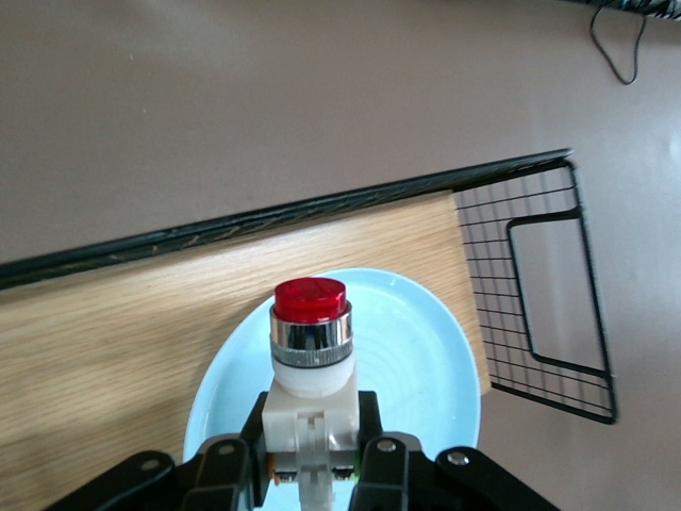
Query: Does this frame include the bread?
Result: no
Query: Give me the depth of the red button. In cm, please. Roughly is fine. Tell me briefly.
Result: Roughly 13 cm from the viewpoint.
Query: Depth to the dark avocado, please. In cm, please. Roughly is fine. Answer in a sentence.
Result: I can't spot any dark avocado.
